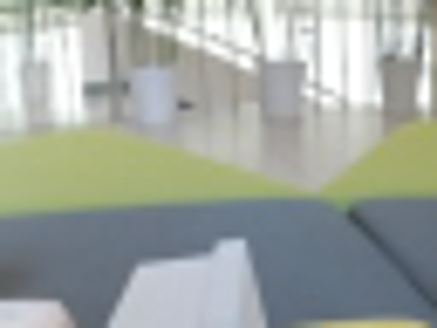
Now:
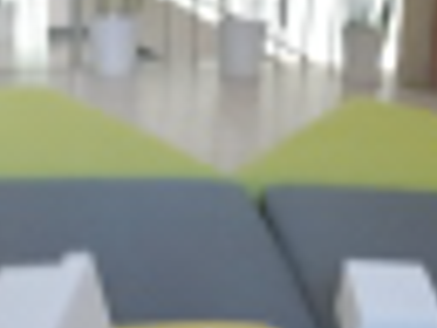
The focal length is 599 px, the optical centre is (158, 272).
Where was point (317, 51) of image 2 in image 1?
[353, 90]
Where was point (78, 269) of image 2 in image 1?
[238, 257]
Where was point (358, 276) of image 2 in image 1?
out of view
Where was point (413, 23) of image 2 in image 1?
out of view
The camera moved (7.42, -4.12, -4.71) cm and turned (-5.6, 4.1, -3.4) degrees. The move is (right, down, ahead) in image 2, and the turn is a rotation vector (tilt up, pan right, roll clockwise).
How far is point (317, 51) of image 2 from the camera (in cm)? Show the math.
In image 1: (353, 90)
Lens distortion: too large to triangulate
Depth: about 480.6 cm
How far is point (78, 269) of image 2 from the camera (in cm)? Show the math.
In image 1: (238, 257)
Lens distortion: small
Without the rotation = (238, 257) rotated by (5.6, -4.1, 3.4) degrees = (198, 202)
Parallax in x = 198 - 78 = 120 px
Pixels from centre = 198 - 158 = 40 px
Depth = (focal length * move right - pixels from centre * move ahead) / parallax = (599 * 7.42 - 40 * (-4.71)) / 120 = (4444.58 - (-188.4)) / 120 = 4632.98 / 120 = 38.6 cm
